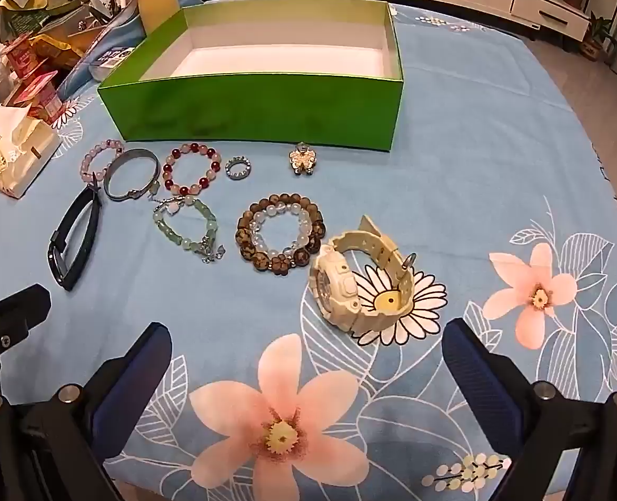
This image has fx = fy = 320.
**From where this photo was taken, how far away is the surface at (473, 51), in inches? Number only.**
14.7

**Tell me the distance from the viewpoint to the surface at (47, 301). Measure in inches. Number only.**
4.6

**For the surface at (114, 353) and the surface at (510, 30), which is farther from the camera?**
surface at (510, 30)

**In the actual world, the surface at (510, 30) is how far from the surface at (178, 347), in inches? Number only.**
89.3

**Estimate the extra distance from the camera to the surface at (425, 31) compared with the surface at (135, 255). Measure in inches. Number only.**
6.8

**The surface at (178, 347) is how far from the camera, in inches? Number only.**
7.6

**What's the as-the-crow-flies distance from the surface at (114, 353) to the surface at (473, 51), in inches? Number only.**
22.2

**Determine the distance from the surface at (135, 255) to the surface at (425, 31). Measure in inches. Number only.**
19.9

